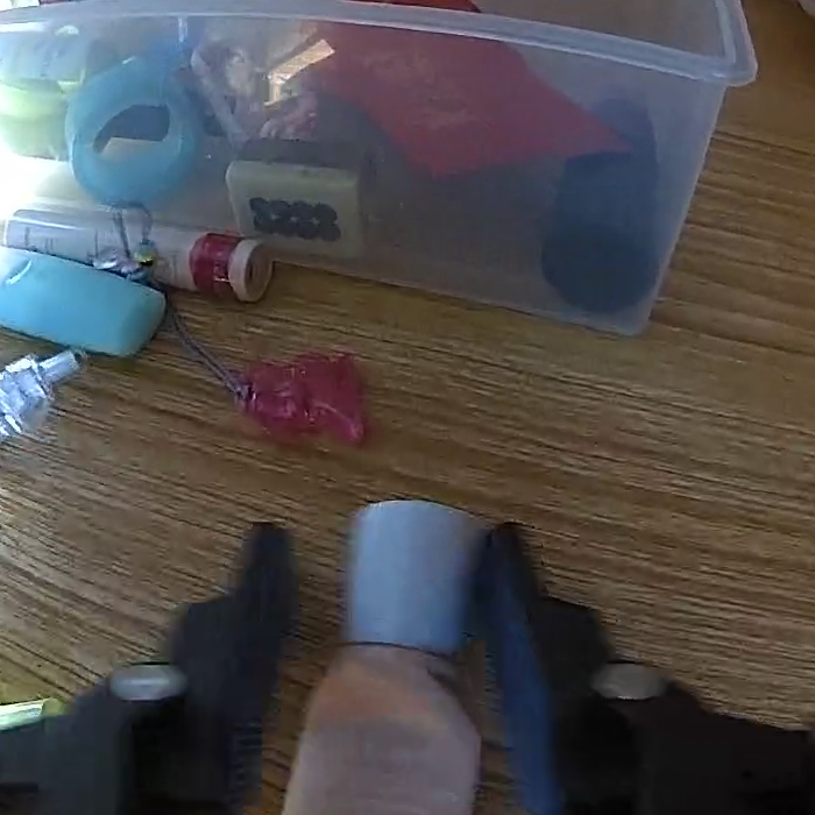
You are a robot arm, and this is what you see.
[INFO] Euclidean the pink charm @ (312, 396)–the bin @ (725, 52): 10.6 centimeters
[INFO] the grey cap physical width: 2.0 centimeters
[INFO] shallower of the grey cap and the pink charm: The grey cap
